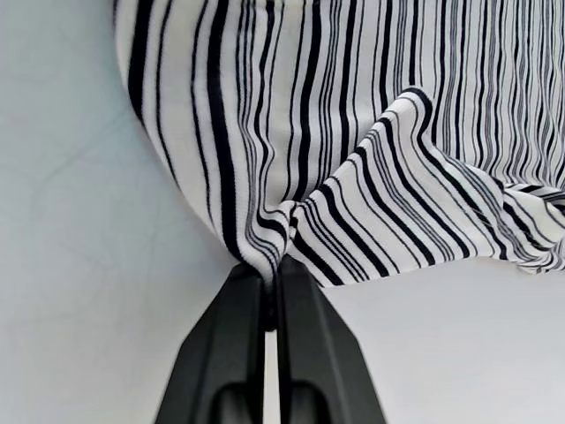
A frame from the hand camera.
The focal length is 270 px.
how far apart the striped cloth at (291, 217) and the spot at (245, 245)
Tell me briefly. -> roughly 22 millimeters
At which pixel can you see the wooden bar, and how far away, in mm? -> I'd need a view that shows the wooden bar, and this one doesn't.
